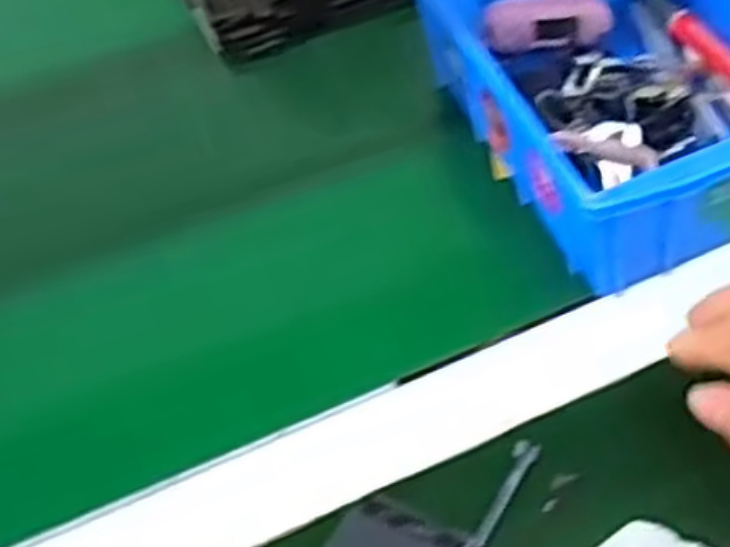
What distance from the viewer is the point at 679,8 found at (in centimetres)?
51.0

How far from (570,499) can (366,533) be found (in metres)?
0.072

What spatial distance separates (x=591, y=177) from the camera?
0.453m

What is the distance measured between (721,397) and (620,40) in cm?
25.0

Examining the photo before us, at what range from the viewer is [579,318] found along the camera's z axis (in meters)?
0.428

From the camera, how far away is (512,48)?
1.741ft

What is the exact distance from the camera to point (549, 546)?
358 millimetres

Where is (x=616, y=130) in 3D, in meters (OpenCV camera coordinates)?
(0.107, -0.061, 0.452)

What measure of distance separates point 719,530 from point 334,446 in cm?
14.9

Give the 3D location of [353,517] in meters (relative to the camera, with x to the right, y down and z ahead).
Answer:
(-0.004, 0.086, 0.378)

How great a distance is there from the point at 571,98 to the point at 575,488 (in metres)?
0.182

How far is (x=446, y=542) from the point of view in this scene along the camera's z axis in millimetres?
364

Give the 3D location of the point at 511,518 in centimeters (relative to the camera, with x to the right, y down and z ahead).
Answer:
(5.0, 8.5, 36.5)

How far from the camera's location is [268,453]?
416 millimetres

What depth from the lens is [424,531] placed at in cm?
36.7

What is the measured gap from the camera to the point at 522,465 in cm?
37.5
